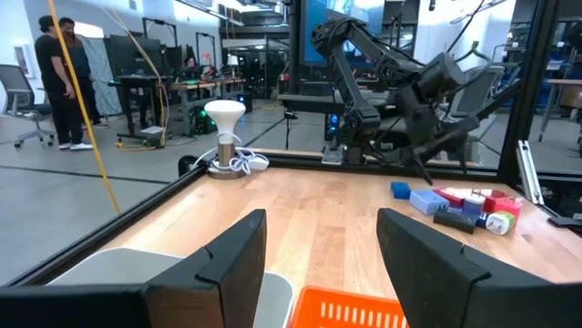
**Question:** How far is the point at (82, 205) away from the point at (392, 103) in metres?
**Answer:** Around 2.68 m

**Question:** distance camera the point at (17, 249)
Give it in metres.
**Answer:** Around 1.81 m

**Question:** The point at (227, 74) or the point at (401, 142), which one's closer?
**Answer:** The point at (401, 142)

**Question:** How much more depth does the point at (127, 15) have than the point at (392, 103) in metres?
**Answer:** Around 3.87 m

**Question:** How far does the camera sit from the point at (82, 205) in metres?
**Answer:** Around 2.41 m

